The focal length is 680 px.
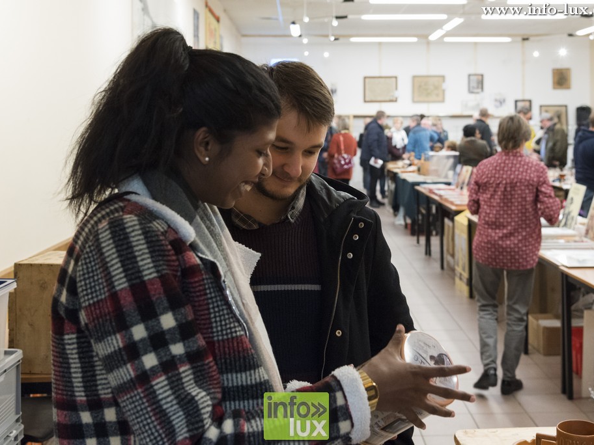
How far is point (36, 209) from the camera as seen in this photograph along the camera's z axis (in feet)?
12.4

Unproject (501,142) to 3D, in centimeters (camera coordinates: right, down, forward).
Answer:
(128, -50, 426)

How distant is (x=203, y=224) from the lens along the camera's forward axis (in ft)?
3.34

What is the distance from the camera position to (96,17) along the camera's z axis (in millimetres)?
5073

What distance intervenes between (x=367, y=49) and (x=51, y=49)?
47.6 ft

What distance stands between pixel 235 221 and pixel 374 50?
668 inches

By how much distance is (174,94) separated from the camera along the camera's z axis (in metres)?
0.95

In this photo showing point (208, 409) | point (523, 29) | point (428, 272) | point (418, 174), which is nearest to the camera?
point (208, 409)

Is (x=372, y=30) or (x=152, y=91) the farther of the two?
(x=372, y=30)

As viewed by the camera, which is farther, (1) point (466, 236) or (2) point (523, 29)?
(2) point (523, 29)

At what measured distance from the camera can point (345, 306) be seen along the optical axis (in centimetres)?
149

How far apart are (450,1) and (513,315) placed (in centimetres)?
831

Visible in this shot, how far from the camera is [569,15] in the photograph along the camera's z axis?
13.6 meters

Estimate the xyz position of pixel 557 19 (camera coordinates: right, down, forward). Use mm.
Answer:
(5408, -4231, 14115)

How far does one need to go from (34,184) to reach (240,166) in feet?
10.1

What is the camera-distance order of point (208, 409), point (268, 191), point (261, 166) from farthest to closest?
point (268, 191)
point (261, 166)
point (208, 409)

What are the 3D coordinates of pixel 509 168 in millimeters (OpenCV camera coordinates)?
(1314, -333, 4208)

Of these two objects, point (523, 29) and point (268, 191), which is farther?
point (523, 29)

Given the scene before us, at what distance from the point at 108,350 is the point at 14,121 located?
9.59 ft

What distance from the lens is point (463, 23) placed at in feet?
49.4

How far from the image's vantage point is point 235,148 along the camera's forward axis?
39.0 inches

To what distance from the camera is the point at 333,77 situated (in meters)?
17.8

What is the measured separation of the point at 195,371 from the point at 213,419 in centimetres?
7
